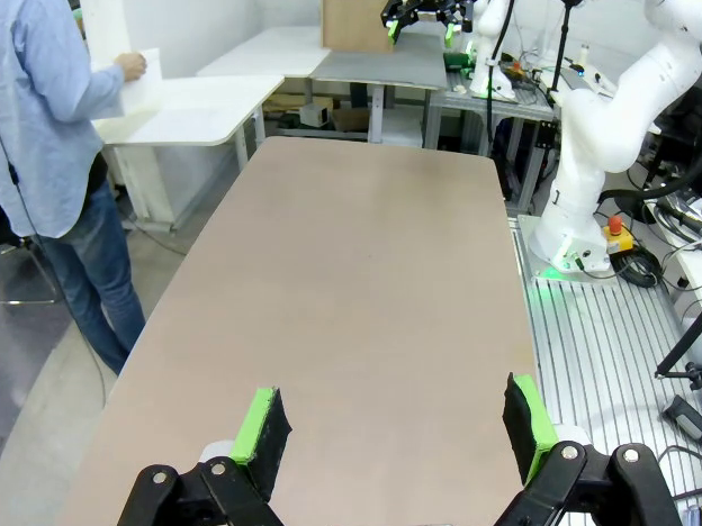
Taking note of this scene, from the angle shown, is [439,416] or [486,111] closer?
[439,416]

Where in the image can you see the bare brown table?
[375, 275]

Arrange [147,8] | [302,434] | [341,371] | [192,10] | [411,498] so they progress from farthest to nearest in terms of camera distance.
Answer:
[192,10] → [147,8] → [341,371] → [302,434] → [411,498]

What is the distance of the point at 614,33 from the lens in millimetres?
2378

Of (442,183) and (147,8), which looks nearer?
(442,183)

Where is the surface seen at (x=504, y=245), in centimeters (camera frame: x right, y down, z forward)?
(29.3, -3.4, 74.4)

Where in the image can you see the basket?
(144,83)

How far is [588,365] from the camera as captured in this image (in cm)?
69.3

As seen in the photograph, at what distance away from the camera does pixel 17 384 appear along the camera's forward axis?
136.6cm

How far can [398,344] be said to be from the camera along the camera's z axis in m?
0.576

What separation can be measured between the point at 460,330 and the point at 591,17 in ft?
10.412

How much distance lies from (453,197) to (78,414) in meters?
1.585

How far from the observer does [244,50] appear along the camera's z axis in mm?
2171

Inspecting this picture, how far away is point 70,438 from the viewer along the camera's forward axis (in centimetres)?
122.0

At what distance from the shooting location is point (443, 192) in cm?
86.7

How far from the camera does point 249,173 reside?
91.2 cm

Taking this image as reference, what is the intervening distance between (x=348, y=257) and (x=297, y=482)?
1.281ft

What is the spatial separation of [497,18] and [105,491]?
191.6cm

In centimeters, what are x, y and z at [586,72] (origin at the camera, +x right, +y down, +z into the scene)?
(160.7, -131.4, 225.8)
